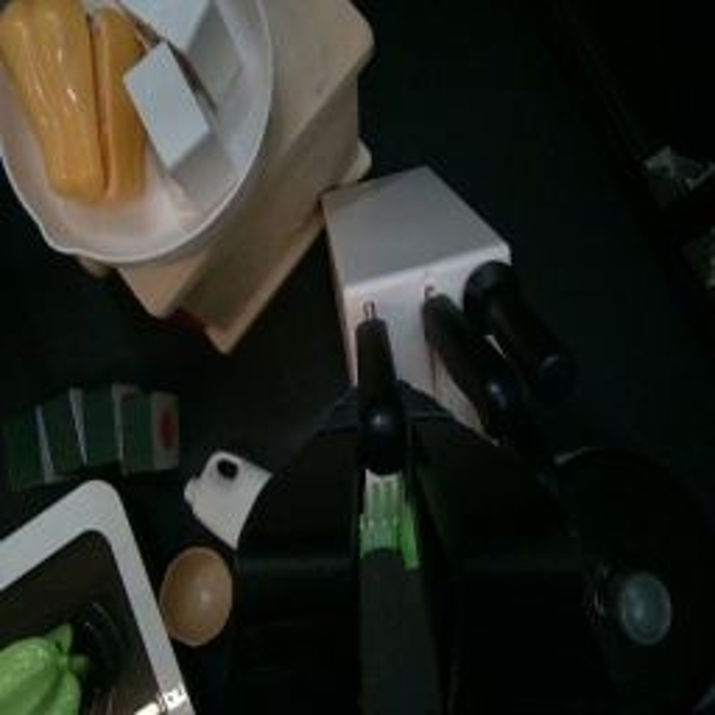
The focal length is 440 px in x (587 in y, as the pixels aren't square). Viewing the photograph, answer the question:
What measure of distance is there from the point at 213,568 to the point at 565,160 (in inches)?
13.92

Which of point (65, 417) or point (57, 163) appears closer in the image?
point (57, 163)

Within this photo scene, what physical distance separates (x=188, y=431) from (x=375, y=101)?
0.244 meters

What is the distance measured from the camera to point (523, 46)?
364mm

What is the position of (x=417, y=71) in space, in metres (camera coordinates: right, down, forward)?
(0.048, -0.176, 0.361)

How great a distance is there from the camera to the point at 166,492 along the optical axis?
0.315 m

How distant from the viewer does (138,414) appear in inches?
10.72

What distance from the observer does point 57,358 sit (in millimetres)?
331

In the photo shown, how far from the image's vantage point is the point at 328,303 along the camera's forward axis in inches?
13.34

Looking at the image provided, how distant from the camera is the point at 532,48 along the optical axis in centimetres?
36.2

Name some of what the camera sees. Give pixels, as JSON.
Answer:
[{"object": "white knife block", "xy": [414, 258]}]

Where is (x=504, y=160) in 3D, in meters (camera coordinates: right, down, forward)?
(0.116, -0.118, 0.353)

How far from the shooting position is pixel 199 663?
296mm

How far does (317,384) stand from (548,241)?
200 mm

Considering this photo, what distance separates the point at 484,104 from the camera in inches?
14.10

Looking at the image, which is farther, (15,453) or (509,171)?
(509,171)

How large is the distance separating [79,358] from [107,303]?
3.8 centimetres

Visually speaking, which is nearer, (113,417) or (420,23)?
(113,417)
